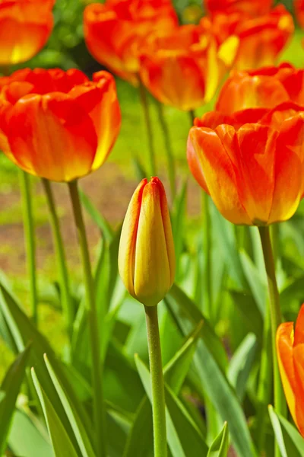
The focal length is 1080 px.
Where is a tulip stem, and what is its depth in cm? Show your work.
Position in the image: (91, 324)
Edges: (75, 180), (105, 455)
Size in the image = sqrt((105 - 75)^2 + (455 - 180)^2) = 277 px
True size ≈ 16.4 cm
Depth = focal length * true size / size in the image = 1080 * 16.4 / 277 = 63.9 cm
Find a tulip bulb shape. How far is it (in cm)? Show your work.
Position in the image: (147, 244)
Edges: (146, 179), (147, 305)
Size in the image = sqrt((147 - 146)^2 + (305 - 179)^2) = 126 px
True size ≈ 5.4 cm
Depth = focal length * true size / size in the image = 1080 * 5.4 / 126 = 46.3 cm
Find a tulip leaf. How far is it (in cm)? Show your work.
Position in the image: (212, 372)
Edges: (174, 285), (250, 455)
Size in the image = sqrt((250 - 174)^2 + (455 - 285)^2) = 186 px
True size ≈ 11.1 cm
Depth = focal length * true size / size in the image = 1080 * 11.1 / 186 = 64.5 cm
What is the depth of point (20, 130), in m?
0.586
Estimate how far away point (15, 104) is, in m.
0.586
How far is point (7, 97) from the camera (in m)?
0.606
